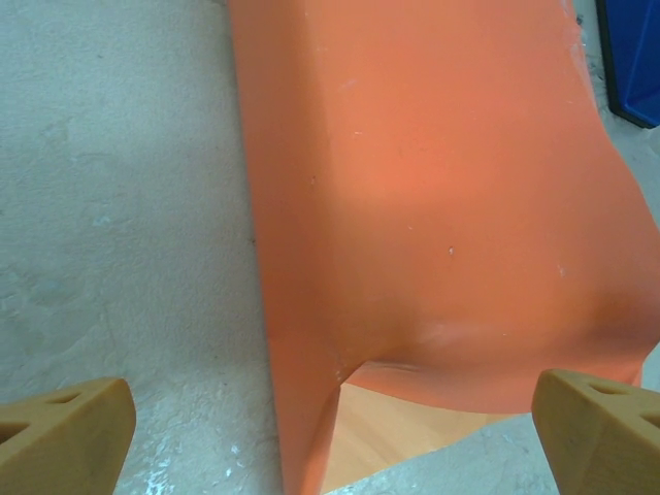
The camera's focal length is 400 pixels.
**What's the remaining forward stroke to the blue block? Tell me briefly.**
That'd be 314 mm.

**What translation, sideways and vertical only, points the jaws at the blue block? Tell me briefly.**
Jog 251 mm to the right and 92 mm up.

